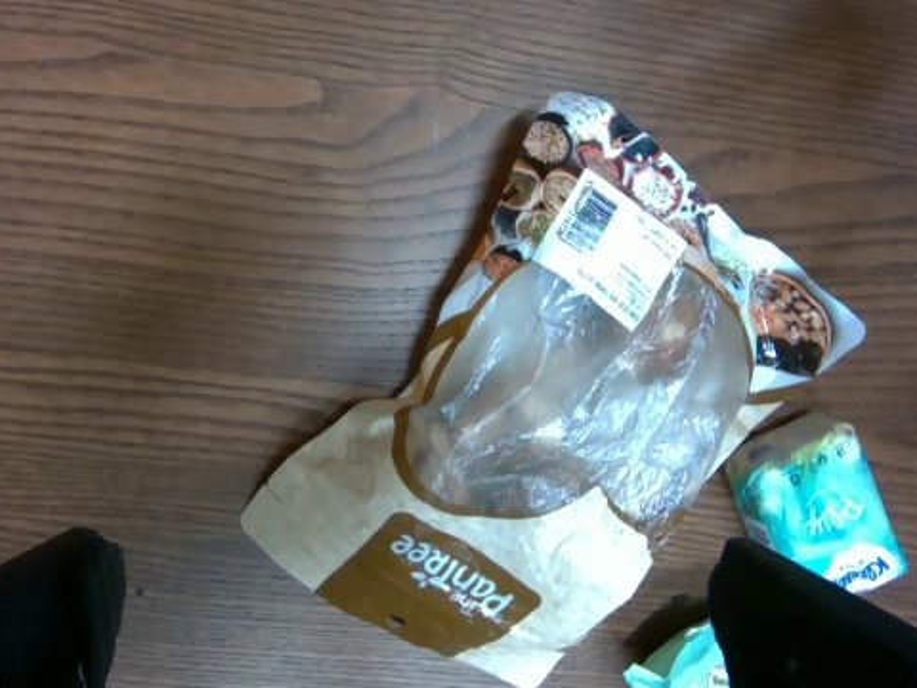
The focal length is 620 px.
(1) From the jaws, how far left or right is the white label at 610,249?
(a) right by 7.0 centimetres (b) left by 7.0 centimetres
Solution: (a) right by 7.0 centimetres
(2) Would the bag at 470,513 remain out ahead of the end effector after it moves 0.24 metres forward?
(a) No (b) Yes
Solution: (a) No
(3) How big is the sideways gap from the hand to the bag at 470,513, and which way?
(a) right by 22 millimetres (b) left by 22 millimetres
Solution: (a) right by 22 millimetres
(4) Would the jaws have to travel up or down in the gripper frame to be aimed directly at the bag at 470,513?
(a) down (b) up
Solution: (a) down
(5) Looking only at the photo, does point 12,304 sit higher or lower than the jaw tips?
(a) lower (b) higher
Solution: (b) higher
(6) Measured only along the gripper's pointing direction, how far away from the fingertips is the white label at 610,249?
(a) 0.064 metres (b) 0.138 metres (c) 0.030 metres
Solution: (b) 0.138 metres
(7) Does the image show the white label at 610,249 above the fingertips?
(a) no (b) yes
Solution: (b) yes
